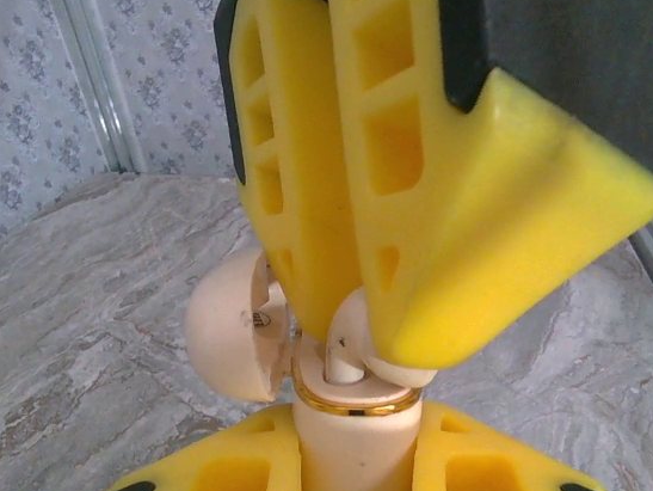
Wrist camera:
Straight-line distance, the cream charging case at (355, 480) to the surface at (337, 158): 52 millimeters.
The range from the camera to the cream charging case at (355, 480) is 70 millimeters.
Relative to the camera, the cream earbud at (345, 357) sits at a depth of 70 millimeters.
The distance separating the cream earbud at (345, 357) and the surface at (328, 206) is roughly 25 millimeters.
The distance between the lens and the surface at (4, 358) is 395 millimeters.
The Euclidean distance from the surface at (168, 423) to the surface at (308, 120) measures 309 millimeters.
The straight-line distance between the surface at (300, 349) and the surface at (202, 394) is 298 millimeters.
